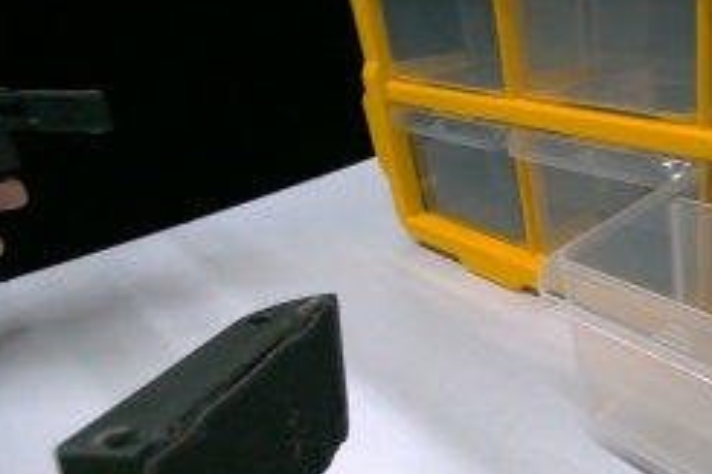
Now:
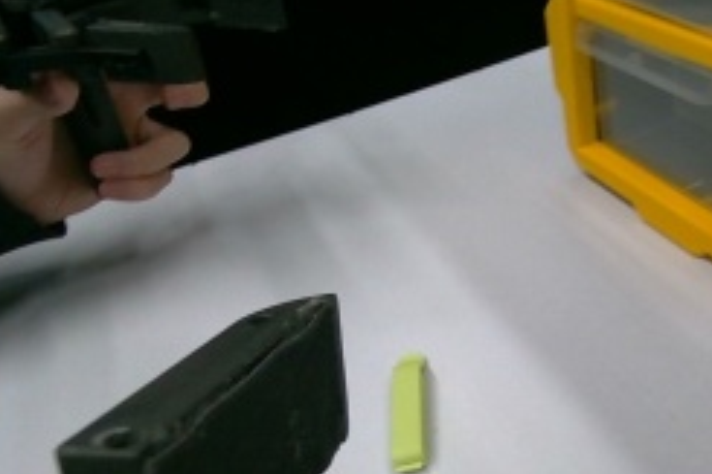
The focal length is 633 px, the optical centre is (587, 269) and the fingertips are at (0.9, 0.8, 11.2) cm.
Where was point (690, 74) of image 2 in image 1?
[481, 128]
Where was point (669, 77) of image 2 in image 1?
[465, 134]
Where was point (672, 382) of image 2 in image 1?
[493, 385]
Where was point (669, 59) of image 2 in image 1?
[464, 119]
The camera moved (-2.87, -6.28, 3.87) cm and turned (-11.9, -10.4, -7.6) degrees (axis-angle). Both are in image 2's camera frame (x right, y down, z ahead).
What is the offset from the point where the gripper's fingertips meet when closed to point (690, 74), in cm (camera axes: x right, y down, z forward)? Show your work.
In image 1: (481, 128)
Lens distortion: small
With the camera's turn undone = (481, 128) rotated by (11.9, 10.4, 7.6) degrees = (623, -22)
Shift in y = -22 - 74 = -96 px
Pixels from centre = -22 - 269 = -291 px
Depth = (focal length * move down - pixels from centre * move ahead) / shift = (633 * (-6.28) - (-291) * 3.87) / (-96) = (-3975.24 - (-1126.17)) / (-96) = -2849.07 / (-96) = 29.7 cm
Right of the camera = (x - centre x) * depth / focal length = (690 - 587) * 29.7 / 633 = 4.8 cm
Down from the camera = (y - centre y) * depth / focal length = (74 - 269) * 29.7 / 633 = -9.1 cm
From the fingertips = (right, down, depth) - fingertips = (4.8, -9.1, 29.7) - (0.9, 0.8, 11.2) = (3.9, -9.9, 18.5) cm
Would closing now pinch that exact spot? no
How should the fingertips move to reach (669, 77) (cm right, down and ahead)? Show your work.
In image 1: (465, 134)
Lens distortion: small
With the camera's turn undone = (465, 134) rotated by (11.9, 10.4, 7.6) degrees = (606, -17)
Shift in y = -17 - 77 = -94 px
Pixels from centre = -17 - 269 = -286 px
Depth = (focal length * move down - pixels from centre * move ahead) / shift = (633 * (-6.28) - (-286) * 3.87) / (-94) = (-3975.24 - (-1106.82)) / (-94) = -2868.42 / (-94) = 30.5 cm
Right of the camera = (x - centre x) * depth / focal length = (669 - 587) * 30.5 / 633 = 4.0 cm
Down from the camera = (y - centre y) * depth / focal length = (77 - 269) * 30.5 / 633 = -9.3 cm
From the fingertips = (right, down, depth) - fingertips = (4.0, -9.3, 30.5) - (0.9, 0.8, 11.2) = (3.1, -10.1, 19.3) cm
Would closing now pinch that exact spot? no
